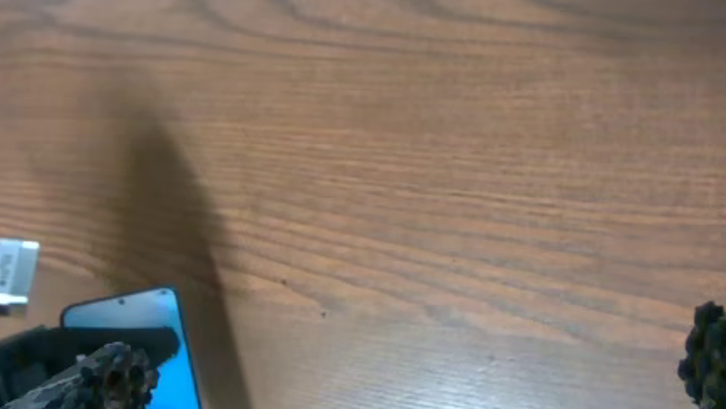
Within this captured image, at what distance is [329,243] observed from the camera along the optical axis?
41.1 centimetres

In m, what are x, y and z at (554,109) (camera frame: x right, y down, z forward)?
(0.130, -0.064, 0.360)

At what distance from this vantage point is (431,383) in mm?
372

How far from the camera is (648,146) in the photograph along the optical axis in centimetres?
33.6

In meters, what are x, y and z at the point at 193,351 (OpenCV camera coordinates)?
(-0.133, 0.116, 0.446)

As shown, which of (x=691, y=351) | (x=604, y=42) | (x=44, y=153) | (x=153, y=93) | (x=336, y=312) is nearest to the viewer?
(x=691, y=351)

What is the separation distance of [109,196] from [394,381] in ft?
0.991

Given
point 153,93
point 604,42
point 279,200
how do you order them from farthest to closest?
point 153,93
point 279,200
point 604,42

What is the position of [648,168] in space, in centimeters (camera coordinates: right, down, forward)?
(18.1, -2.3, 33.4)

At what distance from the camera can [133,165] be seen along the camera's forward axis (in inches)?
19.36

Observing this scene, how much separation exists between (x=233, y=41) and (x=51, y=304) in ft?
0.946

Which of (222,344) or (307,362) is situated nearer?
(307,362)

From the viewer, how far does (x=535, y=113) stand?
0.365 metres

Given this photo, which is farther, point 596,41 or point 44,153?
point 44,153

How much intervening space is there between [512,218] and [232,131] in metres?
0.239

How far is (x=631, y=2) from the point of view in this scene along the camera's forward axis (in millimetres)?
348

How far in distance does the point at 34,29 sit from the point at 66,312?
34.6 cm

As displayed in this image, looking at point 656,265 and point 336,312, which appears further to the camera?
point 336,312

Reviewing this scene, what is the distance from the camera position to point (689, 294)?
12.55 inches

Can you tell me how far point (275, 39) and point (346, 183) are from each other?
0.141m

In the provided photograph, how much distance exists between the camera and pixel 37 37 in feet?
1.833

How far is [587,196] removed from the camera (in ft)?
1.137

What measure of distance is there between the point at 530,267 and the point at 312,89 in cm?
21.4
